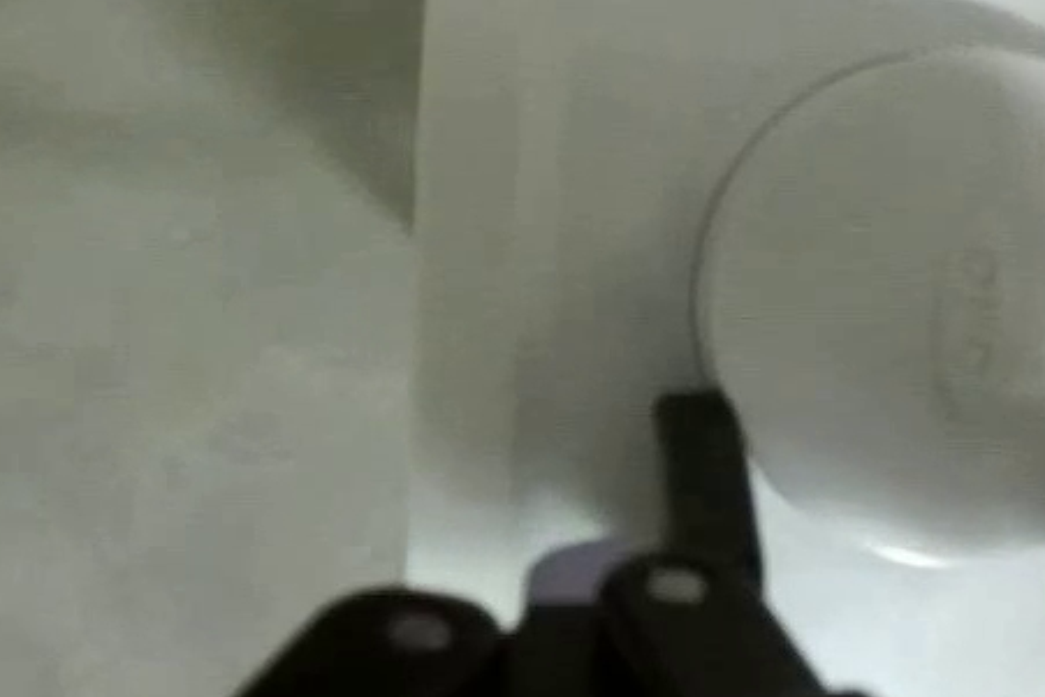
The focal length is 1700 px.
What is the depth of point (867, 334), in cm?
16.4
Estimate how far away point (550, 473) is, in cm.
17.2
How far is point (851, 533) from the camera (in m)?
0.167
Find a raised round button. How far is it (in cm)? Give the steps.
Position in the image: (958, 285)
Edges: (907, 54), (1007, 551)
Apparent span = √((1007 − 907)² + (551 − 54)²) = 507 px
True span ≈ 4.9 cm
Depth = focal length × true span ÷ apparent span = 1700 × 4.9 ÷ 507 = 16.4 cm
